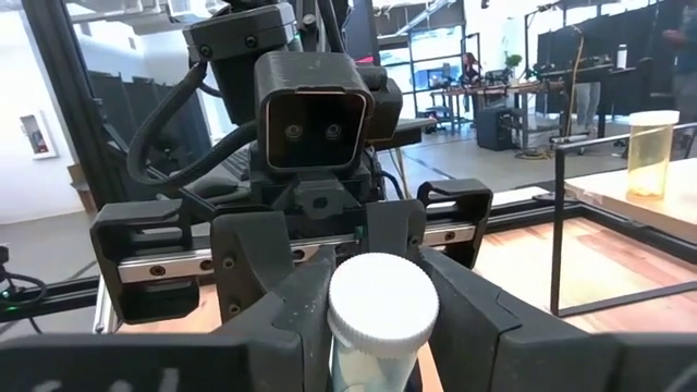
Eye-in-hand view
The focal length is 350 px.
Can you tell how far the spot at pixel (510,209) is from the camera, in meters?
0.626 meters

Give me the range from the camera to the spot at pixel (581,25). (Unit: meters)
3.823 meters

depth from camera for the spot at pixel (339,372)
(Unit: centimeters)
9.2 centimeters

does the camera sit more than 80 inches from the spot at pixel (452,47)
yep

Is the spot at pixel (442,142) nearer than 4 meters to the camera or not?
nope

